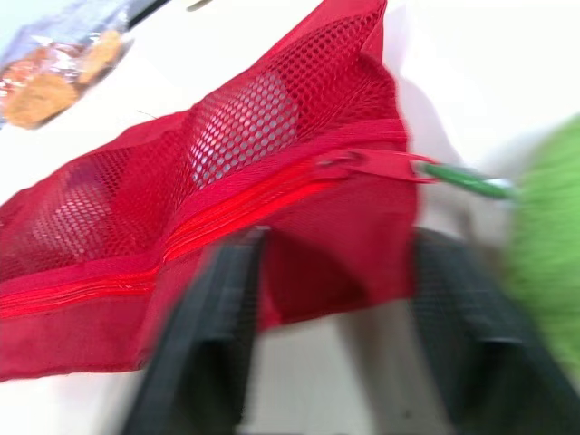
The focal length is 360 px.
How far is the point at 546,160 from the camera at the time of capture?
3.35 inches

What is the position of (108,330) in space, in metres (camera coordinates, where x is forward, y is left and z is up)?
(0.136, 0.071, -0.044)

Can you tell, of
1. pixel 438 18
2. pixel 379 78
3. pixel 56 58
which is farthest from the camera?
pixel 56 58

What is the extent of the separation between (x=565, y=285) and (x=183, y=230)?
10.2 cm

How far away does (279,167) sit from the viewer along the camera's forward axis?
0.106m

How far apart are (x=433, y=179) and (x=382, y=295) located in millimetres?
34

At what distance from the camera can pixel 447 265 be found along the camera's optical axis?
0.232 feet

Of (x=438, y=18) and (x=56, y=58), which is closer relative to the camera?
(x=438, y=18)

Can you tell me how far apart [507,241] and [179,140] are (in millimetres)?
143

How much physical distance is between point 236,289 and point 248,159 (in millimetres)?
71

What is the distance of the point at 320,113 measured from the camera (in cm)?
12.7

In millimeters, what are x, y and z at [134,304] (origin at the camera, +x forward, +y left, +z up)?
(133, 59, -33)

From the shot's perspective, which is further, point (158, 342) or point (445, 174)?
point (445, 174)

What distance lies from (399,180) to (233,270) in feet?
0.157

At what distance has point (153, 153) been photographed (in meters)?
0.175

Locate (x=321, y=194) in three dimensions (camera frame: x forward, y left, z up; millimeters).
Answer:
(95, -8, 6)

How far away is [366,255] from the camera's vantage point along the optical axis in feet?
0.306

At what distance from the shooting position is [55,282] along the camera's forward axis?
14.6 cm

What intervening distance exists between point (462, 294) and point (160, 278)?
0.308ft

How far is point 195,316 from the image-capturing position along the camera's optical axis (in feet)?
0.203

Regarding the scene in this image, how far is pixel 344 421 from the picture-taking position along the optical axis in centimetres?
10.0

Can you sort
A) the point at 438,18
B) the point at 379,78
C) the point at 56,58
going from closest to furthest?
the point at 379,78 < the point at 438,18 < the point at 56,58

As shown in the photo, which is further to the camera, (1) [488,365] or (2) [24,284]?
(2) [24,284]
